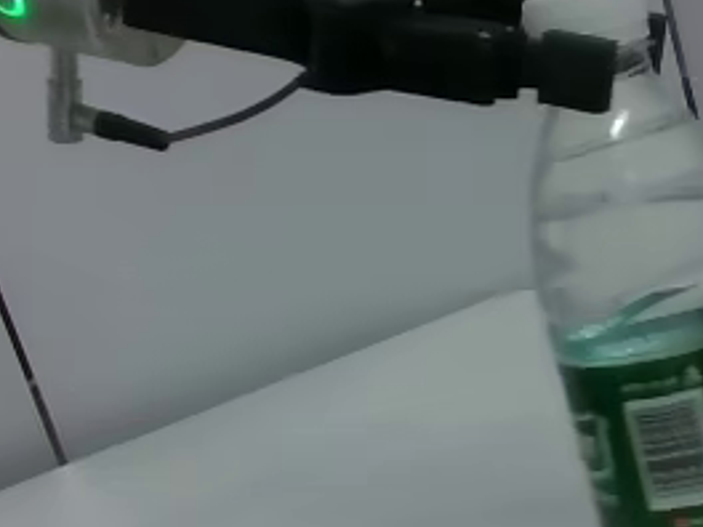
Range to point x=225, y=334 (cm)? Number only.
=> 88.0
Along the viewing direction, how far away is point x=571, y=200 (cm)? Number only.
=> 41.9
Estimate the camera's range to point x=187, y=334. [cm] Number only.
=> 87.4
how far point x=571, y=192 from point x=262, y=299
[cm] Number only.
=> 47.9
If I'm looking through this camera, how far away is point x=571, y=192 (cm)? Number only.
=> 41.8
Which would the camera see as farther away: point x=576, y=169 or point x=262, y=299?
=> point x=262, y=299
